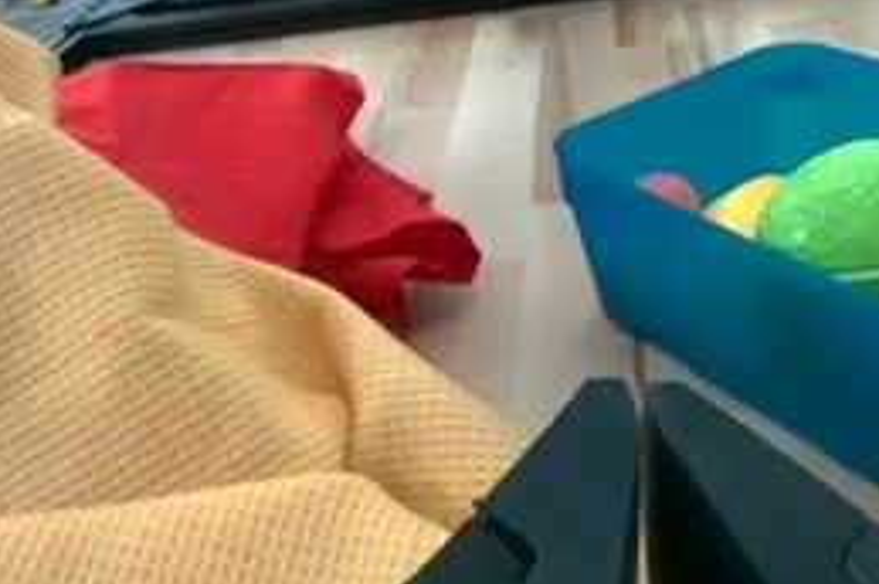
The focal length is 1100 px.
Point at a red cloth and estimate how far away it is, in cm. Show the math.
Position in the image: (229, 134)
Opposite edges: (95, 69), (478, 253)
Size in pixels = √((478 - 95)² + (253 - 69)²) = 425 px
Actual size ≈ 15.3 cm
Distance = focal length × actual size / size in pixels = 1100 × 15.3 / 425 = 39.6 cm
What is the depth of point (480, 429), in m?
0.27
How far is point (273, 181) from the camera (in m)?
0.36
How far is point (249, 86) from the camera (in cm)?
39.0
